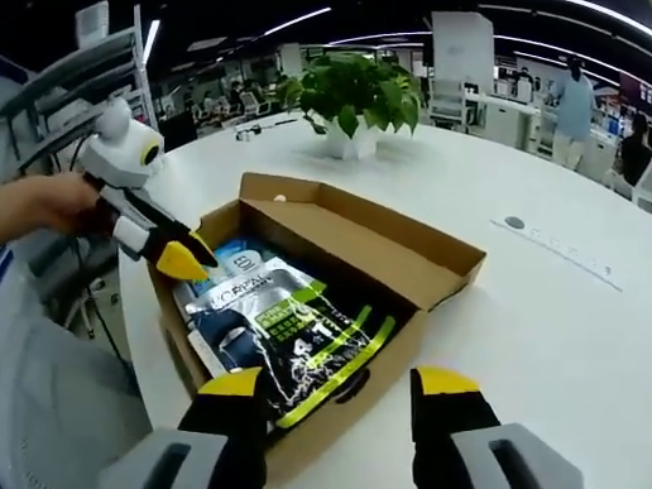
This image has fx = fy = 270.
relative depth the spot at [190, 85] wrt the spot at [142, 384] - 463.0 centimetres
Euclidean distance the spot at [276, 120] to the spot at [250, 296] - 141.1 centimetres
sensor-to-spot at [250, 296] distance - 24.2 centimetres
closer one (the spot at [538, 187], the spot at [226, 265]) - The spot at [226, 265]
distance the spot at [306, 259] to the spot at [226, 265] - 12.2 centimetres
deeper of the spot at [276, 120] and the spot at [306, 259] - The spot at [276, 120]
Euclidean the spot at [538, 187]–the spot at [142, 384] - 85.2 centimetres
